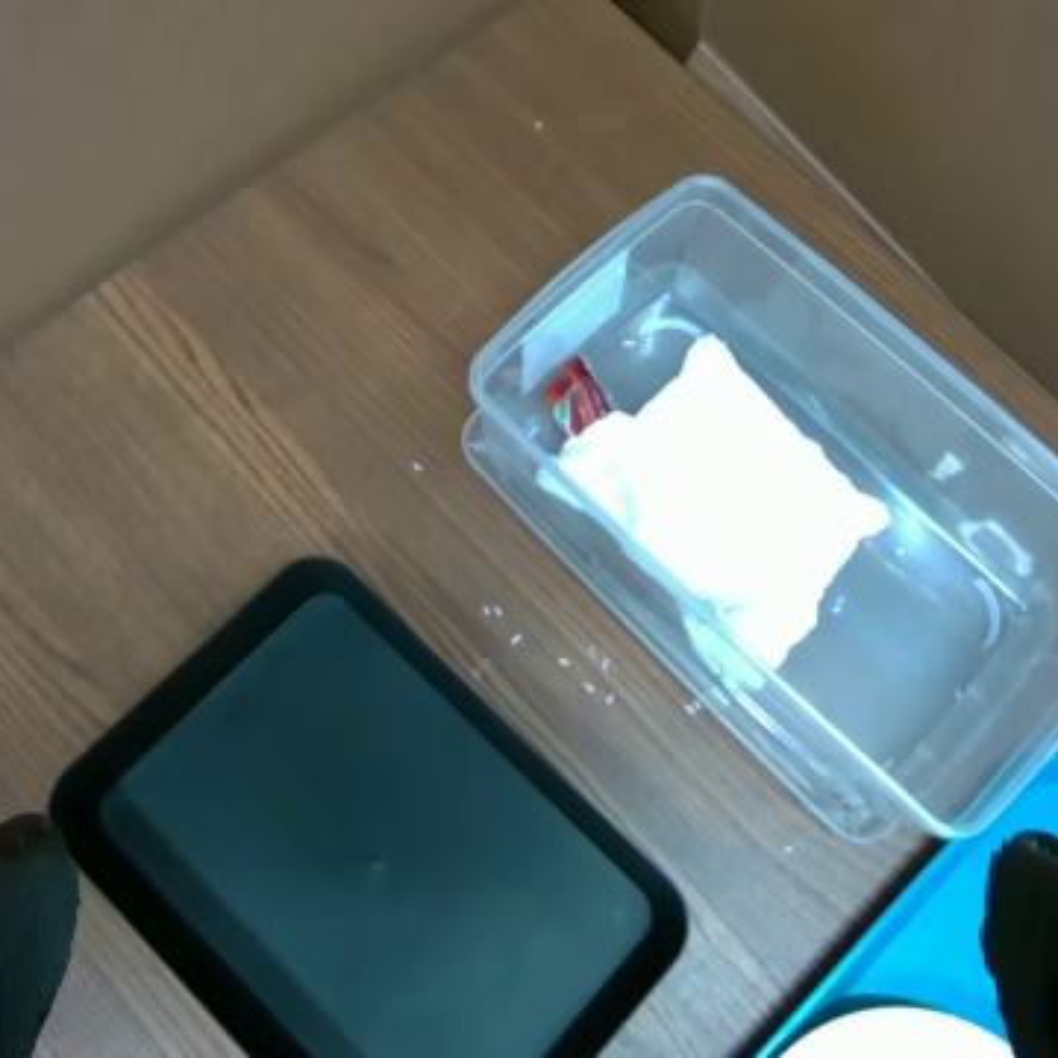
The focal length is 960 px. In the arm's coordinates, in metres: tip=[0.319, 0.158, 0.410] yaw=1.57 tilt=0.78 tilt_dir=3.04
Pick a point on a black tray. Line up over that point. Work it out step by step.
Black tray: at (360, 865)
Where the gripper would land: (448, 852)
Error right in the picture ≈ -0.045 m
Error up in the picture ≈ -0.007 m
Picture right, in the arm's axes = (cos(yaw), sin(yaw)) = (cos(1.57), sin(1.57)) = (0.001, 1.000)
Picture up, in the arm's axes = (-sin(yaw), cos(yaw)) = (-1.000, 0.001)
Move = error right · picture right + error up · picture up = -0.045 · (0.001, 1.000) + (-0.007) · (-1.000, 0.001) = (0.007, -0.045) m
Target = tip + move = (0.319, 0.158) + (0.007, -0.045) = (0.326, 0.113) m
Distance to move = √(0.007² + (-0.045)²) = 0.046 m
Lined up before moving (within 0.02 m)? 0.046 ≥ 0.02, so no
